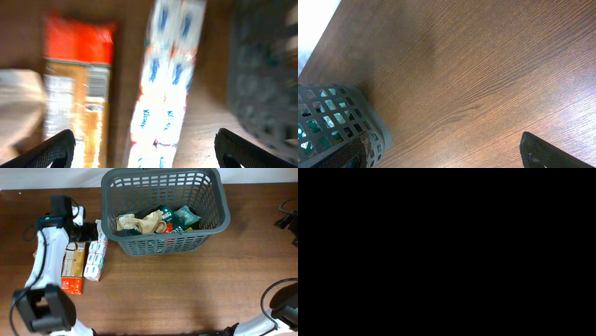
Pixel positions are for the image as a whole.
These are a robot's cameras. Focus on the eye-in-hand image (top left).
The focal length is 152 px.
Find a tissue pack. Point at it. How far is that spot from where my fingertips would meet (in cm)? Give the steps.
Where the fingertips would meet: at (148, 138), depth ≈ 9.5 cm
Tissue pack: at (168, 80), depth ≈ 15.9 cm
Ahead = object depth - fingertip depth = 15.9 - 9.5 = 6.4 cm
Right of the fingertips ≈ 2.0 cm
Down from the fingertips ≈ -3.8 cm
Straight-line distance = sqrt(ahead^2 + right^2 + down^2) = sqrt(6.4^2 + 2.0^2 + (-3.8)^2) = 7.7 cm
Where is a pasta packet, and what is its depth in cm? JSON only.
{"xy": [79, 70], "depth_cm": 18.4}
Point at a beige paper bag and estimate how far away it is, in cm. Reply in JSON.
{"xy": [16, 107], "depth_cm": 20.0}
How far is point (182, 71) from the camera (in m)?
0.159
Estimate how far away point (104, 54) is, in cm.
18.7
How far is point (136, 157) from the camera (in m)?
0.168
